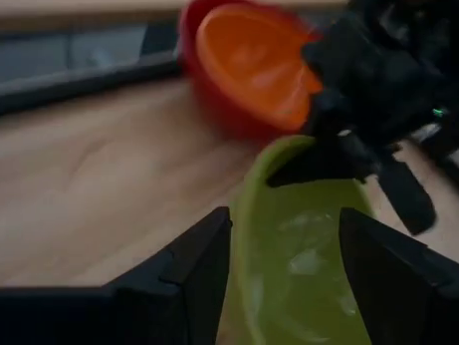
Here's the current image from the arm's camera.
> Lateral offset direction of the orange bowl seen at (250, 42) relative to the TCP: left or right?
Left!
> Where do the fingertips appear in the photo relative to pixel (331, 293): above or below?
The fingertips appear above pixel (331, 293) in the photo.
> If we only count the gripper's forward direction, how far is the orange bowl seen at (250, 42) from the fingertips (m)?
The orange bowl seen at (250, 42): 0.429 m.
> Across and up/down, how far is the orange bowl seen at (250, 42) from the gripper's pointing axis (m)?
It's 0.030 m to the left and 0.069 m up.
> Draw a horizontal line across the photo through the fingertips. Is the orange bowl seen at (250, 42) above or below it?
The orange bowl seen at (250, 42) appears above the fingertips in the photo.
